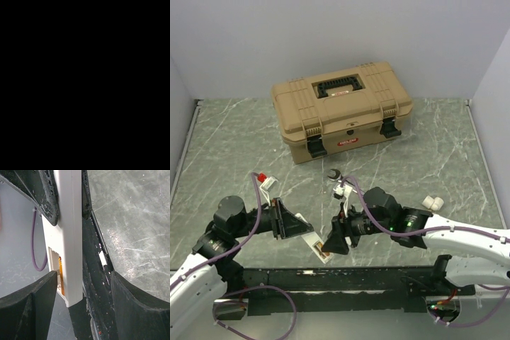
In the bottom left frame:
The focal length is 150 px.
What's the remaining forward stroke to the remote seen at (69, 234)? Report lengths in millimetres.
5 mm.
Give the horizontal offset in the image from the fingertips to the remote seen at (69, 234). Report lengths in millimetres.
Left by 10 mm.
